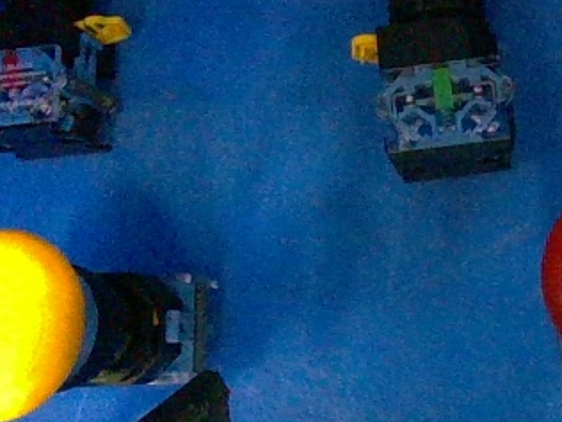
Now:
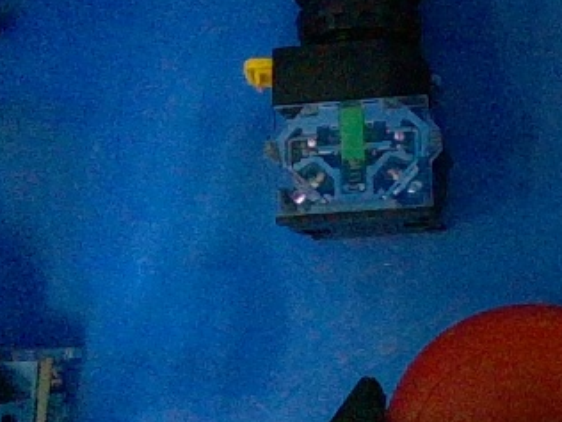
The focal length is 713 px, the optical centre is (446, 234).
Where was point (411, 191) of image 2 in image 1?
[491, 129]
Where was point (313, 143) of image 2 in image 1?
[411, 97]
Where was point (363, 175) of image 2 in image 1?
[454, 119]
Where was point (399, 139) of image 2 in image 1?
[478, 92]
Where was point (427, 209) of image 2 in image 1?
[505, 142]
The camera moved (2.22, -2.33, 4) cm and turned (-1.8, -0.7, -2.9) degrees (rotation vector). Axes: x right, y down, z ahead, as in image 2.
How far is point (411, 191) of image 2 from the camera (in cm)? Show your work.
In image 1: (491, 129)
Lens distortion: small
With the camera's turn undone = (491, 129) rotated by (1.8, 0.7, 2.9) degrees = (506, 109)
Parallax in x = 506 - 411 = 95 px
Pixels from centre = 506 - 446 = 60 px
Depth = (focal length × move right - pixels from centre × move ahead) / parallax = (713 × 2.22 - 60 × 4) / 95 = (1582.86 - 240) / 95 = 1342.86 / 95 = 14.1 cm
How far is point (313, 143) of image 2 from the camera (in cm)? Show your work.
In image 1: (411, 97)
Lens distortion: small
With the camera's turn undone = (411, 97) rotated by (1.8, 0.7, 2.9) degrees = (427, 72)
Parallax in x = 427 - 313 = 114 px
Pixels from centre = 427 - 446 = -19 px
Depth = (focal length × move right - pixels from centre × move ahead) / parallax = (713 × 2.22 - (-19) × 4) / 114 = (1582.86 - (-76)) / 114 = 1658.86 / 114 = 14.6 cm
